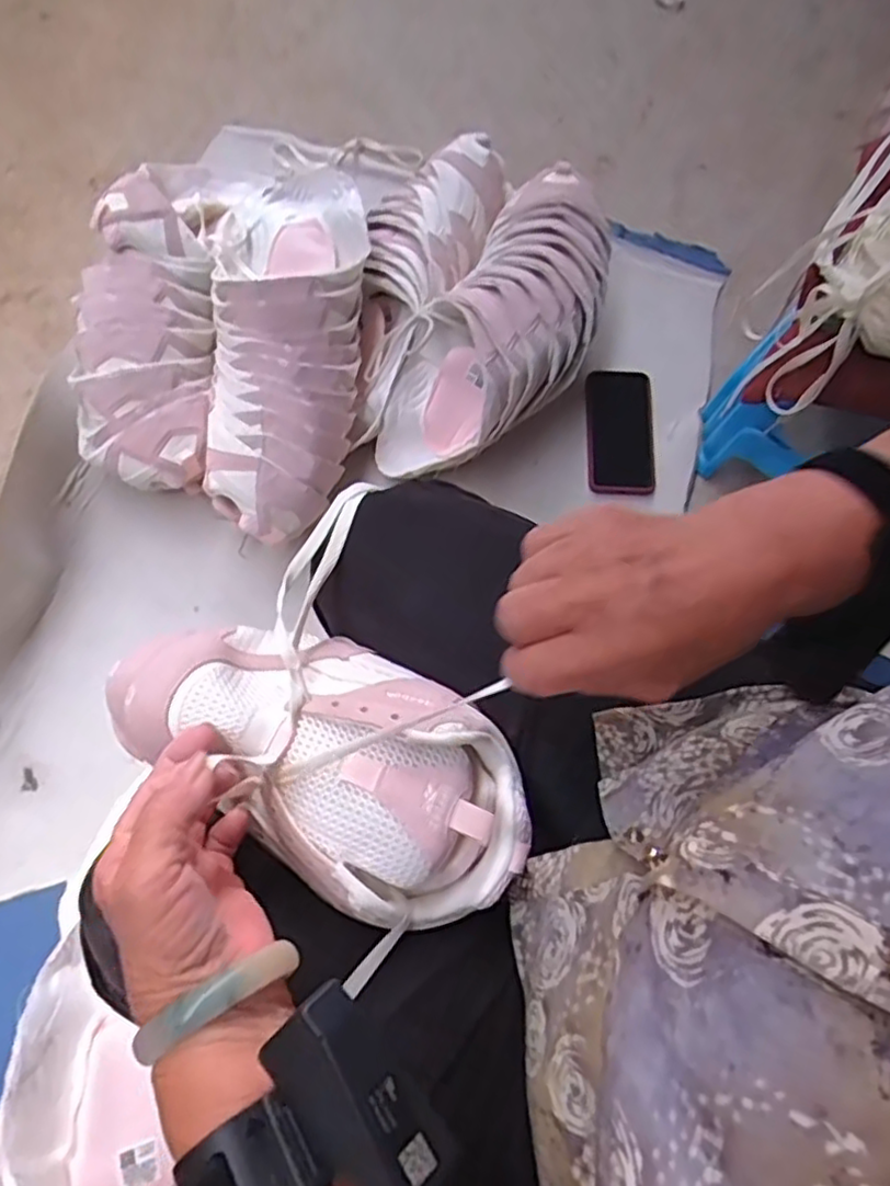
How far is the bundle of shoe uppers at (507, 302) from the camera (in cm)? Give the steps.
Edge pixels: (590, 186), (380, 472)
True span ≈ 41.0 cm
Span in the image = √((590 - 380)² + (472 - 186)²) = 355 px
Focal length ≈ 710 px
Distance = focal length × true span / span in the image = 710 × 41.0 / 355 = 82.0 cm
